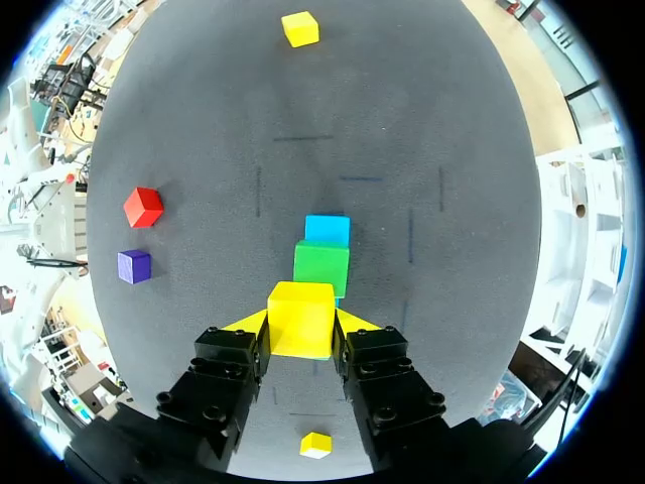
**How far back from the lens is the spot at pixel x=423, y=369?
[1] 101 mm
[2] 173 mm**
[2] 173 mm

**Can you tell me whether the top yellow cube seen at x=300, y=308 or the spot at pixel x=219, y=362 is closer to the camera?
[1] the top yellow cube seen at x=300, y=308
[2] the spot at pixel x=219, y=362**
[2] the spot at pixel x=219, y=362

**Is the spot at pixel x=405, y=323 less than 80 mm away from where the picture was taken?
[1] Yes
[2] No**
[2] No

